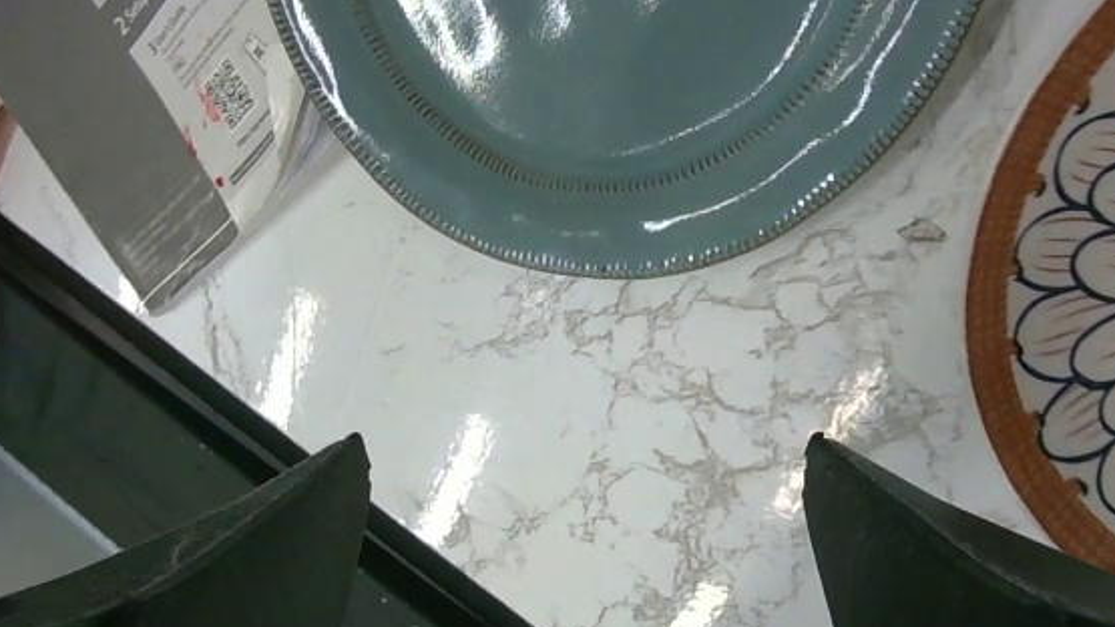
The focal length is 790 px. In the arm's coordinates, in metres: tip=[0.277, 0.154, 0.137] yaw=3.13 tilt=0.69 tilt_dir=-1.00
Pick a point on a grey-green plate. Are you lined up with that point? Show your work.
Grey-green plate: at (601, 69)
Going straight down, the gripper lands at: (746, 306)
Error right in the picture ≈ -0.050 m
Error up in the picture ≈ 0.074 m
Picture right, in the arm's axes = (cos(yaw), sin(yaw)) = (cos(3.13), sin(3.13)) = (-1.000, 0.012)
Picture up, in the arm's axes = (-sin(yaw), cos(yaw)) = (-0.012, -1.000)
Move = error right × picture right + error up × picture up = -0.050 × (-1.000, 0.012) + 0.074 × (-0.012, -1.000) = (0.049, -0.075) m
Goal = tip + move = (0.277, 0.154) + (0.049, -0.075) = (0.326, 0.079) m
Length of the move = √(0.049² + (-0.075)²) = 0.090 m
Lined up (within 0.02 m)? 0.090 ≥ 0.02, so no
